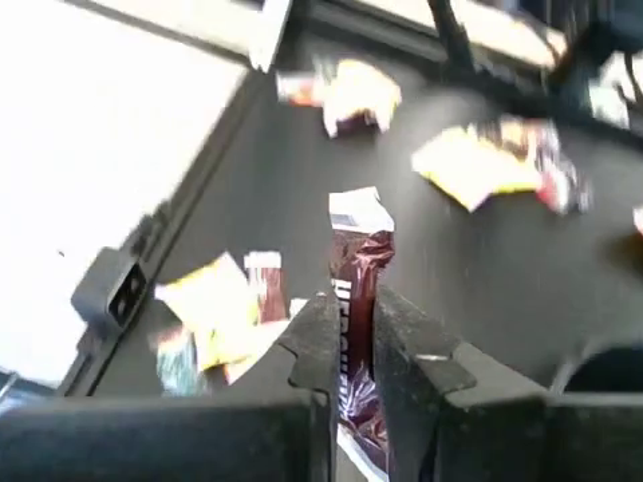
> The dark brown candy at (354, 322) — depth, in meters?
0.102
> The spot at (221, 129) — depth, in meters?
0.436
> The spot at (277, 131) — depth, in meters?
0.449
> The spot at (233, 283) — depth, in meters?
0.340
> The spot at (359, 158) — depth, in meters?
0.455
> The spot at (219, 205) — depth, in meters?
0.390
